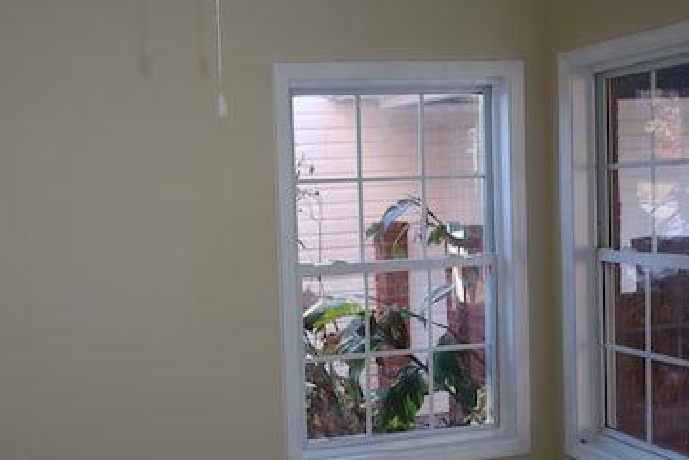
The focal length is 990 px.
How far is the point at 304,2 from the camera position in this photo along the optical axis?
3.87 meters

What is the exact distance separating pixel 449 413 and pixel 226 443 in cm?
103

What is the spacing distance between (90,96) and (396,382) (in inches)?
67.7

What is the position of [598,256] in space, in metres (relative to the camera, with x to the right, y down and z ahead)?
(1.02, 0.11, 4.11)

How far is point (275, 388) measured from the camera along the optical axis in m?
3.87

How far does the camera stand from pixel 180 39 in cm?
370

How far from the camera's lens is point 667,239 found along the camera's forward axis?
12.3ft

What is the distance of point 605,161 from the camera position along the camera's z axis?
4.08 m

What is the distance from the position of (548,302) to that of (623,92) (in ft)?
2.97

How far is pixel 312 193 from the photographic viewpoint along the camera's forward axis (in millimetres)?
4042

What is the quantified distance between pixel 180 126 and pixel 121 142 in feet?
0.76

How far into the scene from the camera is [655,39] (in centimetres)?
358

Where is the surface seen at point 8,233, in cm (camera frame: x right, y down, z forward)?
(-121, 1, 350)

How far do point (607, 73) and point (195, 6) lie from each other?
164 centimetres

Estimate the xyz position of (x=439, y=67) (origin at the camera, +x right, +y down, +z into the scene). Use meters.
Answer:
(0.38, -0.65, 4.06)

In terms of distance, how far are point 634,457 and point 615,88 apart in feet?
4.70

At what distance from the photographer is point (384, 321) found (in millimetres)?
4160

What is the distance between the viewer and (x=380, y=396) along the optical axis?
4165 mm
